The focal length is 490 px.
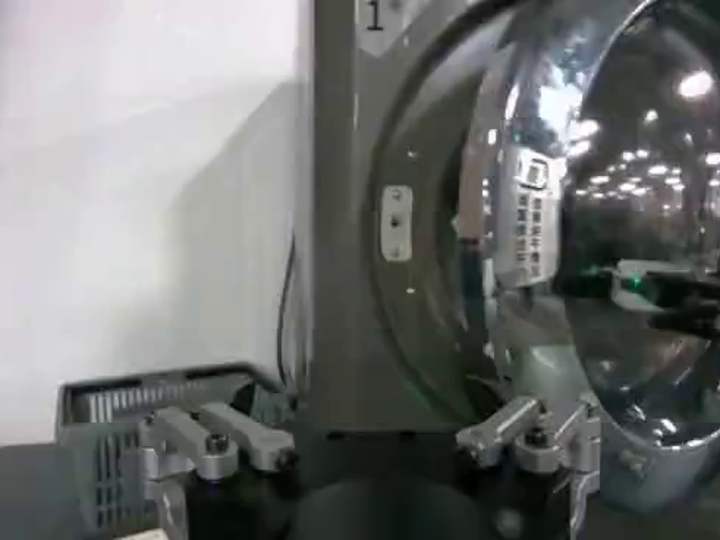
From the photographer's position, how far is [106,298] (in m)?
1.002

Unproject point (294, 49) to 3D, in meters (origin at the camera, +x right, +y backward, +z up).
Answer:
(-0.144, -1.050, 0.479)

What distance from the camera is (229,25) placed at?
1005 mm

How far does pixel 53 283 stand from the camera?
968mm

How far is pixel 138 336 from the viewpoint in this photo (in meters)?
1.032

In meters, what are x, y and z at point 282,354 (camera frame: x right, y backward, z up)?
(-0.182, -1.123, -0.197)

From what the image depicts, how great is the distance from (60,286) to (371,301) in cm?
77.2

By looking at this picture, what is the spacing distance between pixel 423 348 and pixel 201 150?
713 mm

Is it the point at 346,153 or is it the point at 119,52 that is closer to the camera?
the point at 346,153

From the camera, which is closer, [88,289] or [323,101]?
[323,101]

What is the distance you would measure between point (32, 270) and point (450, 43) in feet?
2.985

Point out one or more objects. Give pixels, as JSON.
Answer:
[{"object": "door", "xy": [665, 222]}]

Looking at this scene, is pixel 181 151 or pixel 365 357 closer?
pixel 365 357

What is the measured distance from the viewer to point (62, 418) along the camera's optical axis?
2.438ft

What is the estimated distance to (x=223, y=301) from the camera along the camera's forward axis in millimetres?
1068

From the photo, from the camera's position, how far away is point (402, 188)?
52.4cm

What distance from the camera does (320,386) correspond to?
532 millimetres

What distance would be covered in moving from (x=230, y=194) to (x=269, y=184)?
0.086m
